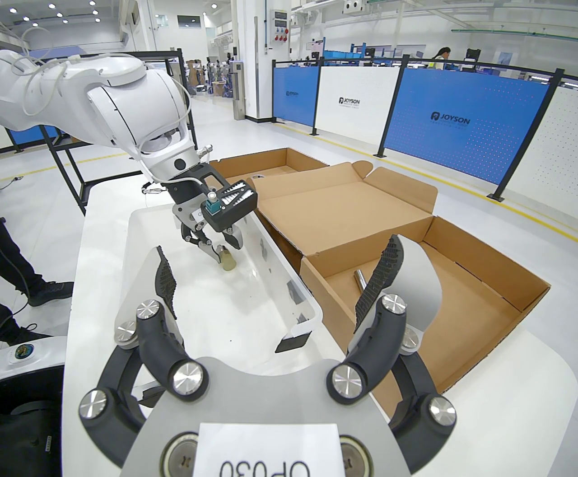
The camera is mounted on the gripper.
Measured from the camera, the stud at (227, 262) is 38.5cm away.
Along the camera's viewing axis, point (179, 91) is 27.5cm out.
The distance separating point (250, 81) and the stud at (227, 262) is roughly 475.4cm.
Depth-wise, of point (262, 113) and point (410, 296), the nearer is point (410, 296).
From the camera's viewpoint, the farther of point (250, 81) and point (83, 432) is point (250, 81).
